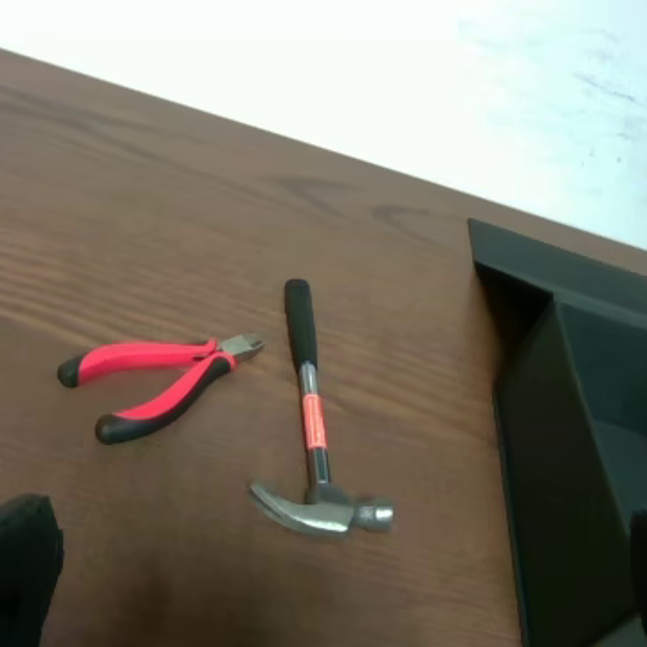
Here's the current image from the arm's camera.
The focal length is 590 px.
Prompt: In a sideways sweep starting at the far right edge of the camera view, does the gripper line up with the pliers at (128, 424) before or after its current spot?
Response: after

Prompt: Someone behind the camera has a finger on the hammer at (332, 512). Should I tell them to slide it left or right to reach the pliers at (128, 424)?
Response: left

